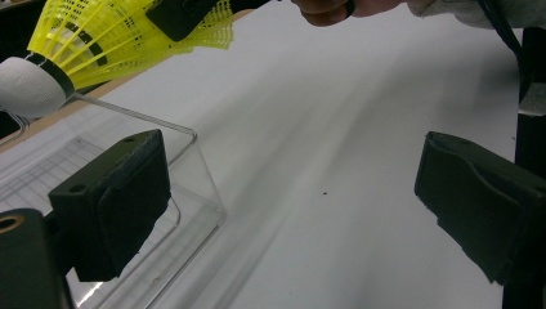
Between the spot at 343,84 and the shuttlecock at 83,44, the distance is 26.6 cm.
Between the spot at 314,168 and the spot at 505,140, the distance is 15.6 cm.
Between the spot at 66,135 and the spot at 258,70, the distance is 26.4 cm.
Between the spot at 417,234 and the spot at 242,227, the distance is 11.8 cm.
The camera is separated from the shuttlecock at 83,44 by 14.1 cm.
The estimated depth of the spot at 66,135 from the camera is 34.7 cm.
